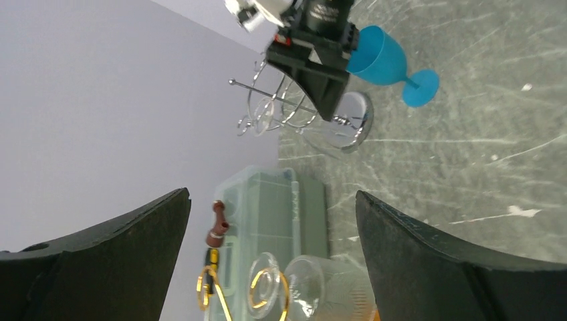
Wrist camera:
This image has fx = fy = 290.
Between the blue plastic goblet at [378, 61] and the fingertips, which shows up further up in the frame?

the blue plastic goblet at [378, 61]

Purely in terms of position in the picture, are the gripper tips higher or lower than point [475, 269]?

higher

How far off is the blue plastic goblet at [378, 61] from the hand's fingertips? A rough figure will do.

approx 15 in

